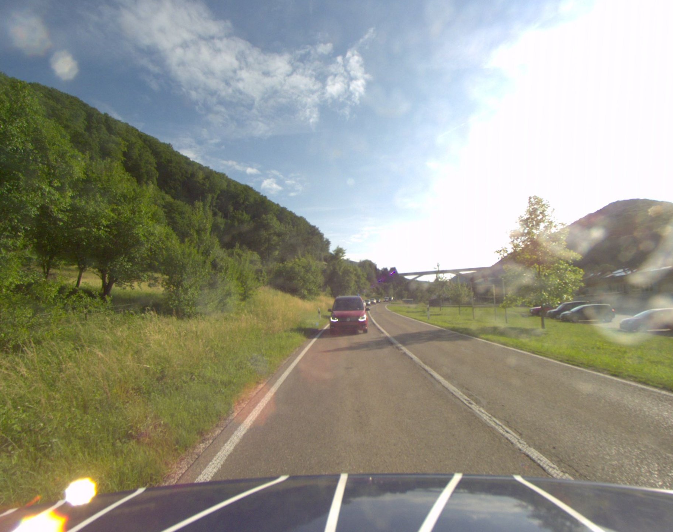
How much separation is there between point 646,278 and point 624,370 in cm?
5089

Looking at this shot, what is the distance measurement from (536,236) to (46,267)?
24666 millimetres

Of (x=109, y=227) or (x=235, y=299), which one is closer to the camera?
(x=109, y=227)

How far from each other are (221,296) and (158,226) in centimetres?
442

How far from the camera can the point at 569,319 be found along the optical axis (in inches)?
1203

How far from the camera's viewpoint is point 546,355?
8498 millimetres

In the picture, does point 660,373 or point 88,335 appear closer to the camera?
point 660,373

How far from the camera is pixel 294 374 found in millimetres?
7487

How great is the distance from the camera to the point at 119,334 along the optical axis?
8976 millimetres

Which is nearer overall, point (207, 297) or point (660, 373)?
point (660, 373)

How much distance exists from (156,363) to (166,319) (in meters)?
6.38

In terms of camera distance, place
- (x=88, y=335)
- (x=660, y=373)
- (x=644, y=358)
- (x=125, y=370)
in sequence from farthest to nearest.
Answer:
(x=644, y=358) → (x=88, y=335) → (x=660, y=373) → (x=125, y=370)

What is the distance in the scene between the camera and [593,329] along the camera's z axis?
22114 mm

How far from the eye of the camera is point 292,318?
1979cm

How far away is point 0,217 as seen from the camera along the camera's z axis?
10.9 metres

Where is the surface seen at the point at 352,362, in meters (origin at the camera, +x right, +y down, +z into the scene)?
(0.44, 2.60, 8.80)

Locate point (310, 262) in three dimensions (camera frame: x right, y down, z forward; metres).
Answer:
(-3.50, -0.25, 46.52)

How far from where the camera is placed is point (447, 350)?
1001 centimetres

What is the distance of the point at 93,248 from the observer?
14.6 m

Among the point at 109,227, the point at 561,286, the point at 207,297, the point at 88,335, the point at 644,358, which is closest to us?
the point at 88,335

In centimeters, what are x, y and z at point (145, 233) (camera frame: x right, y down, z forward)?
(-759, -119, 1384)

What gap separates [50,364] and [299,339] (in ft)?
26.8

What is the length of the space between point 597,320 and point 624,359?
27130 mm
